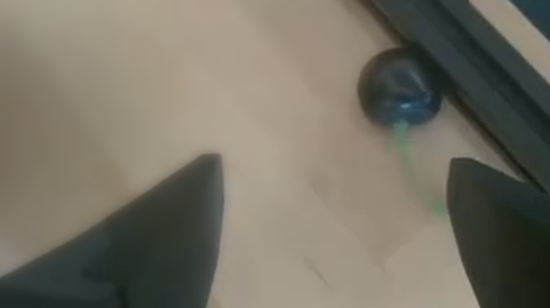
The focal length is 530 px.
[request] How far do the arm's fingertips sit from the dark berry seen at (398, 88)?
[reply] About 59 millimeters
